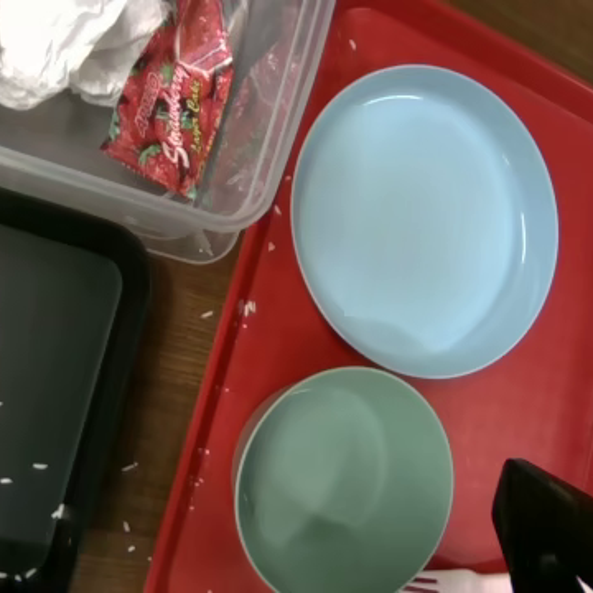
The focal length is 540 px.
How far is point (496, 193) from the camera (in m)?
0.348
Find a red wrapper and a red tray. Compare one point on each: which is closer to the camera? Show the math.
Red wrapper: pixel (175, 93), depth ≈ 27.3 cm
Red tray: pixel (544, 409), depth ≈ 35.6 cm
Comparison: 27.3 < 35.6
Closer: red wrapper
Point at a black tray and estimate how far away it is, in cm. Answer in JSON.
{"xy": [61, 277], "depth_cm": 26.8}
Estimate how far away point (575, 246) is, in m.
0.370
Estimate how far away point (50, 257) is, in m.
0.267
